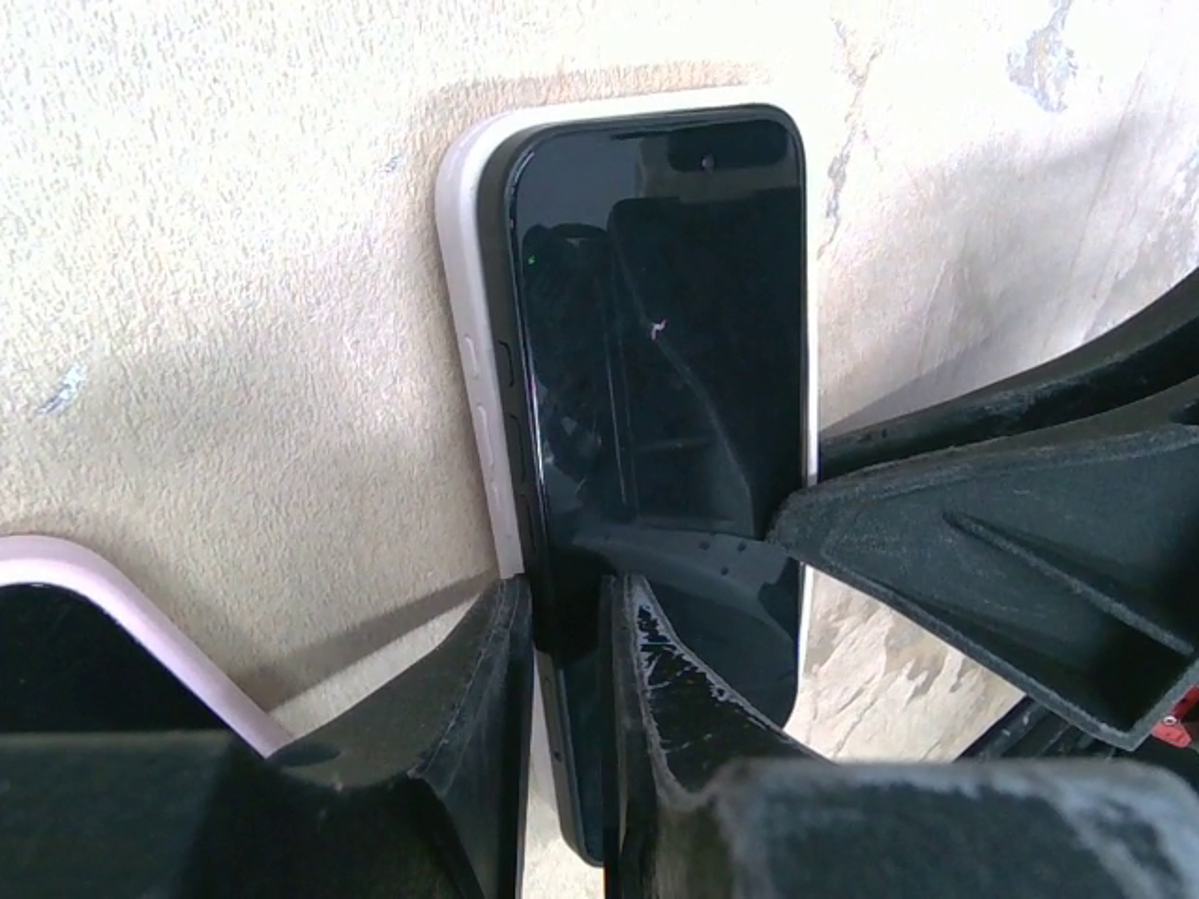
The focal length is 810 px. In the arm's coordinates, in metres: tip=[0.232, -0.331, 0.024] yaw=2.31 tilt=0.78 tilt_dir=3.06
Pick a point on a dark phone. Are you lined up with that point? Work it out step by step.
Dark phone: at (23, 665)
Going straight down, the gripper lands at: (575, 593)
Offset right in the image ≈ -0.082 m
Offset up in the image ≈ 0.012 m (measured parallel to the ground, though from here the point appears below the landing spot)
Image right, in the arm's axes = (cos(yaw), sin(yaw)) = (cos(2.31), sin(2.31)) = (-0.674, 0.739)
Image up, in the arm's axes = (-sin(yaw), cos(yaw)) = (-0.739, -0.674)
Move = offset right × image right + offset up × image up = -0.082 × (-0.674, 0.739) + 0.012 × (-0.739, -0.674) = (0.046, -0.069) m
New position = tip + move = (0.232, -0.331) + (0.046, -0.069) = (0.278, -0.400) m
Length of the move = √(0.046² + (-0.069)²) = 0.083 m
Lined up (within 0.02 m)? 0.083 ≥ 0.02, so no
